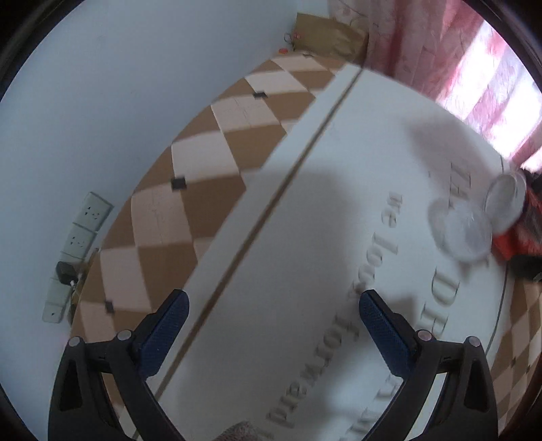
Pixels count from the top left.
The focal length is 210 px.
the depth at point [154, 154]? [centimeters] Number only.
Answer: 46.6
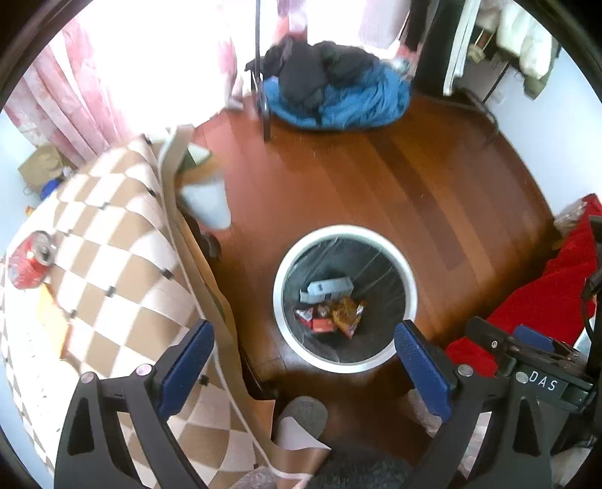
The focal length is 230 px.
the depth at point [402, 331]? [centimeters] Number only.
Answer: 10.2
